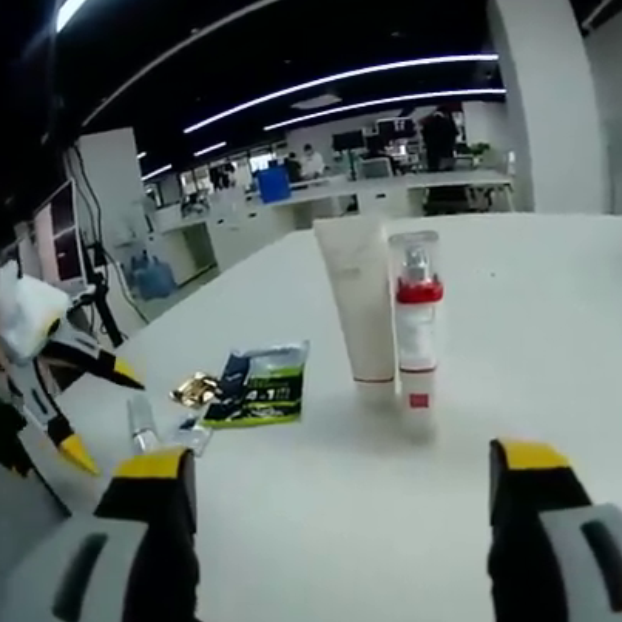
- To pick up the red-capped spray bottle at column 417, row 295, how wide is it across? A rough figure will do.
- 3 cm
- Depth estimate for the white tube at column 352, row 241, please. A rough figure will do.
- 25 cm
- Could you estimate how far the red-capped spray bottle at column 417, row 295 is from the camera? A rough figure will do.
- 24 cm
